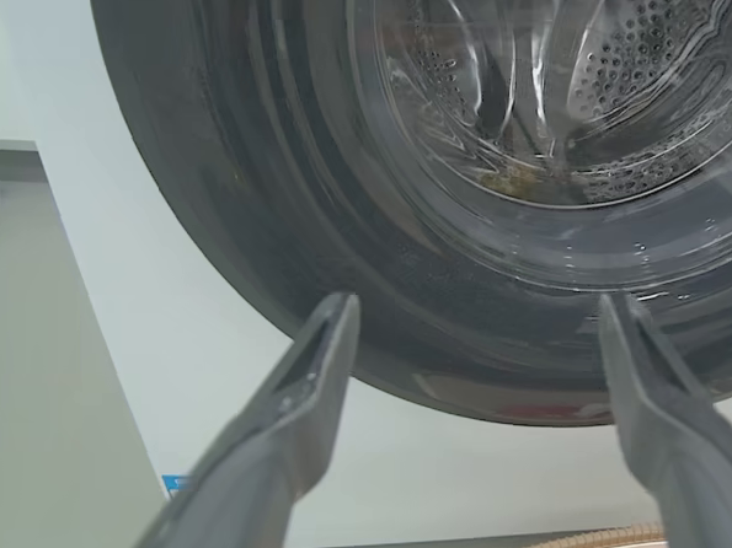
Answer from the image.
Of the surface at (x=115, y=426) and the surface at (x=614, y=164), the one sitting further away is the surface at (x=115, y=426).
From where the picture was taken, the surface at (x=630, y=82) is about 35.3 centimetres away.
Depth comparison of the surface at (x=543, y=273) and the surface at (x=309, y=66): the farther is the surface at (x=543, y=273).
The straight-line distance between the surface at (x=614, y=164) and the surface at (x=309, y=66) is 20.3 centimetres.
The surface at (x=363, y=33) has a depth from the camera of 31.2 centimetres.
